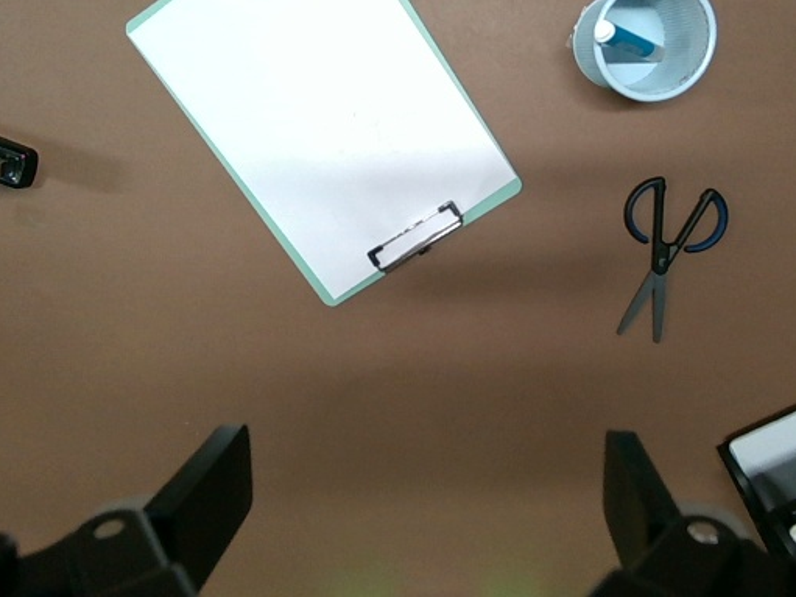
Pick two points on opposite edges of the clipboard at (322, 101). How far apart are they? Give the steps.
True size ~ 21.9 cm
Edges: (226, 166), (427, 32)
Apparent size = sqrt((427 - 226)**2 + (166 - 32)**2) = 242 px
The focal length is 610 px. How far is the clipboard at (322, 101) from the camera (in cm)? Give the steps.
Depth = focal length * true size / apparent size = 610 * 21.9 / 242 = 55.2 cm
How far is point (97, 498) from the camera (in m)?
0.632
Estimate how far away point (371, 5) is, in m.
0.520
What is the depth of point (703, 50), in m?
0.441
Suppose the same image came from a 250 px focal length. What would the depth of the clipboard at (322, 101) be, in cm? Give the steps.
Depth = focal length * true size / apparent size = 250 * 21.9 / 242 = 22.6 cm
